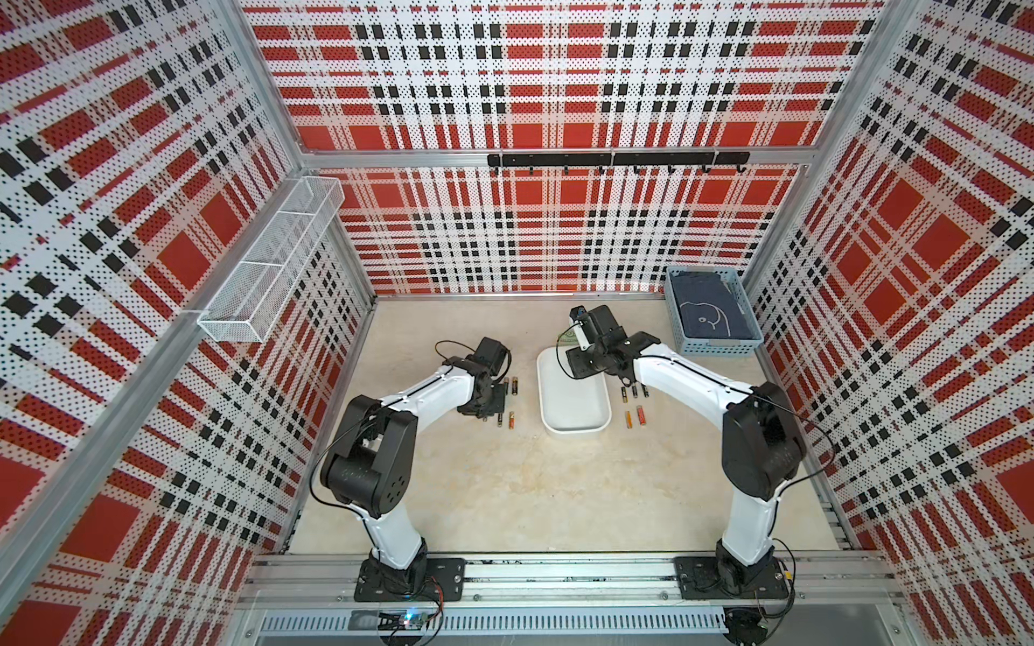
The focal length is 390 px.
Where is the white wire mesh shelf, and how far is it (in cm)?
(244, 307), 69.7 cm
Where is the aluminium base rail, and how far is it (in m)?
(504, 598), 0.742 m
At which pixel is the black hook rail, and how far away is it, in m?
(670, 159), 0.903 m
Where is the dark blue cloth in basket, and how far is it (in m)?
(708, 306), 1.096 m
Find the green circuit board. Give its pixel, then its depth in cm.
(415, 619), 69.9 cm
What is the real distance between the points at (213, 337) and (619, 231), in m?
0.946
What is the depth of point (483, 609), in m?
0.741
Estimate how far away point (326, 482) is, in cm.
49.1
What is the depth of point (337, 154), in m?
0.913
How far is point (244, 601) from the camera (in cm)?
74.4
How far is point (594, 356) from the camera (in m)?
0.779
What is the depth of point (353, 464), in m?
0.489
